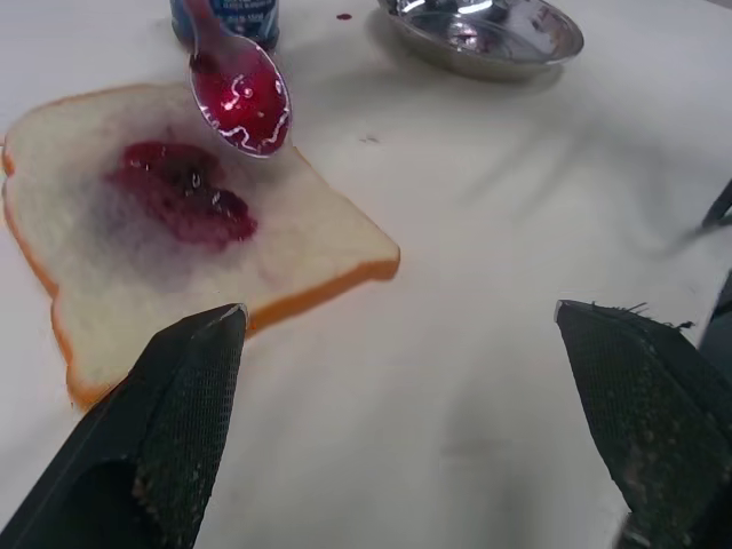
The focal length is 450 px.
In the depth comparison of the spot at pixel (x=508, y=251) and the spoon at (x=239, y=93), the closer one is the spoon at (x=239, y=93).
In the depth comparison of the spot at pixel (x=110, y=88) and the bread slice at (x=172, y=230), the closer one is the bread slice at (x=172, y=230).
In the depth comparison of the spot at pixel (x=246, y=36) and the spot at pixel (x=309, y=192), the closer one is the spot at pixel (x=309, y=192).
